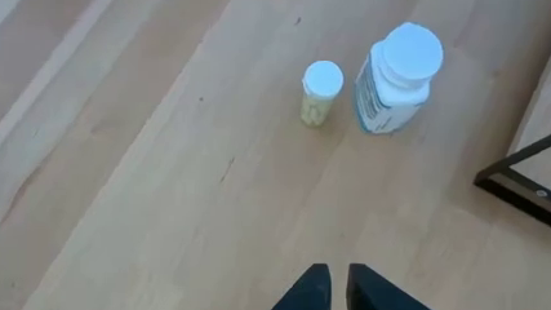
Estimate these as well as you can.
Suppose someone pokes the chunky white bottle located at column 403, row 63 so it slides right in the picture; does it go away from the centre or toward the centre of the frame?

away from the centre

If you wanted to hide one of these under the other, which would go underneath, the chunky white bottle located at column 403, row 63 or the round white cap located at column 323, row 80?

the round white cap

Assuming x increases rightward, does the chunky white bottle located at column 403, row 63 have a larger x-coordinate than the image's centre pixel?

yes

